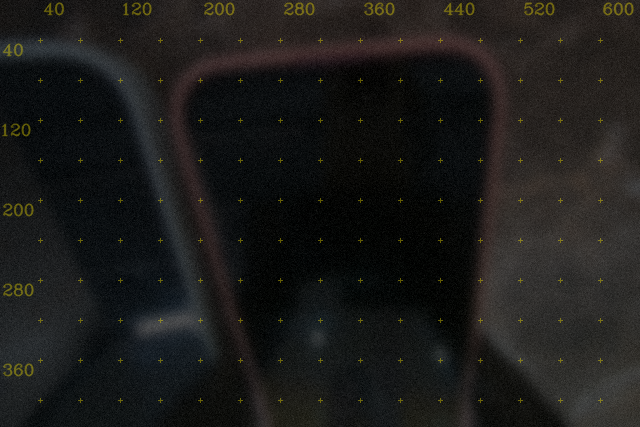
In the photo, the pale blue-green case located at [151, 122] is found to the left of the gripper.
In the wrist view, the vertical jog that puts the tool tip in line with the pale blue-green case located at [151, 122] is 7.3 cm up.
